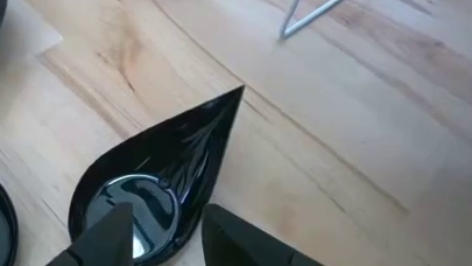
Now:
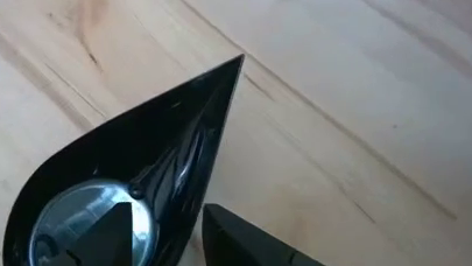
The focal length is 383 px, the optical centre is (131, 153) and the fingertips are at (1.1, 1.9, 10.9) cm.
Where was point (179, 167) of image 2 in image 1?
[196, 166]
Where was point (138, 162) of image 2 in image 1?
[163, 162]
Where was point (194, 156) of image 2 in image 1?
[207, 159]
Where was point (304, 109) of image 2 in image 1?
[291, 127]
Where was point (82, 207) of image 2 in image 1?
[123, 193]
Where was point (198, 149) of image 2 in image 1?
[210, 154]
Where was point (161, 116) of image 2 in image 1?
[181, 128]
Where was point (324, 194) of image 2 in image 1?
[306, 190]
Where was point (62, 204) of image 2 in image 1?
[108, 192]
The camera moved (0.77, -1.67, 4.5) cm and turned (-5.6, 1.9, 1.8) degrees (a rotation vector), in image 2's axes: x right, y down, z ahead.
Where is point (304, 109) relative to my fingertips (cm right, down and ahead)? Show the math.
Match in image 1: (291, 127)
Lens distortion: small
Without the rotation = (291, 127) rotated by (5.6, -1.9, -1.8) degrees = (277, 85)
Disparity in x = 277 - 304 = -27 px
Pixels from centre = 277 - 131 = 146 px
Depth = (focal length * move right - pixels from centre * move ahead) / disparity = (383 * 0.77 - 146 * 4.5) / (-27) = (294.91 - 657) / (-27) = -362.09 / (-27) = 13.4 cm
Right of the camera = (x - centre x) * depth / focal length = (304 - 131) * 13.4 / 383 = 6.1 cm
Down from the camera = (y - centre y) * depth / focal length = (109 - 153) * 13.4 / 383 = -1.5 cm
Offset = (right, down, depth) - fingertips = (6.1, -1.5, 13.4) - (1.1, 1.9, 10.9) = (5.0, -3.4, 2.5) cm
Between the fingers? no
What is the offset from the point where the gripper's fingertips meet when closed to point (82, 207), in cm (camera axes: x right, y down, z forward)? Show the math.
Match in image 1: (123, 193)
Lens distortion: small
Without the rotation = (123, 193) rotated by (5.6, -1.9, -1.8) degrees = (111, 156)
Disparity in y = 156 - 207 = -51 px
Pixels from centre = 156 - 153 = 3 px
Depth = (focal length * move down - pixels from centre * move ahead) / disparity = (383 * (-1.67) - 3 * 4.5) / (-51) = (-639.61 - 13.5) / (-51) = -653.11 / (-51) = 12.8 cm
Right of the camera = (x - centre x) * depth / focal length = (82 - 131) * 12.8 / 383 = -1.6 cm
Down from the camera = (y - centre y) * depth / focal length = (207 - 153) * 12.8 / 383 = 1.8 cm
Offset = (right, down, depth) - fingertips = (-1.6, 1.8, 12.8) - (1.1, 1.9, 10.9) = (-2.7, -0.1, 1.9) cm
Between the fingers? no
